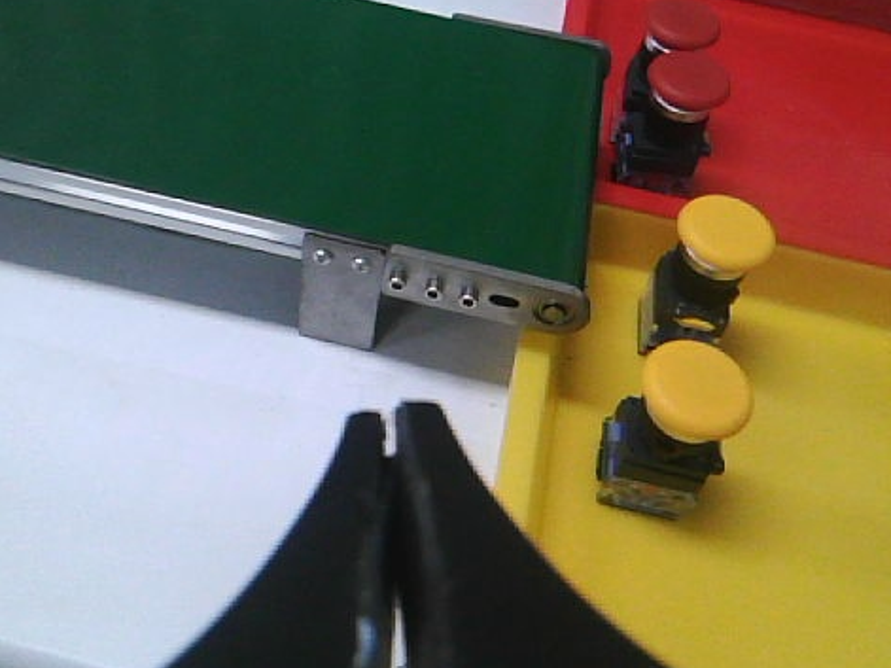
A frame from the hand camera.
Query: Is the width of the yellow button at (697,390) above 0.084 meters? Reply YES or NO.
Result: NO
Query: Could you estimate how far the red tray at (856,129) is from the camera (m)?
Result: 0.531
